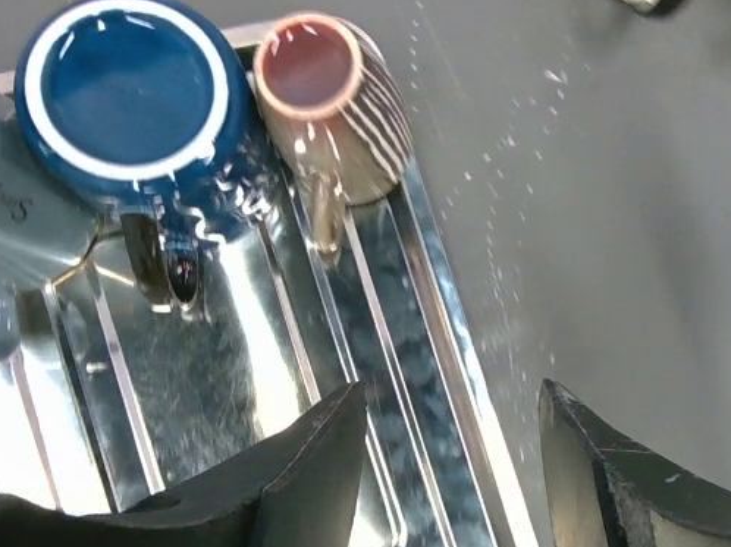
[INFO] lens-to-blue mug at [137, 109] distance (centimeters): 21.2
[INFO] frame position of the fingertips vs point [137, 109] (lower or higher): lower
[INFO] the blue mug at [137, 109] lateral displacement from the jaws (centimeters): left: 11.8
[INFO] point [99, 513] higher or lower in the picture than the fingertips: lower
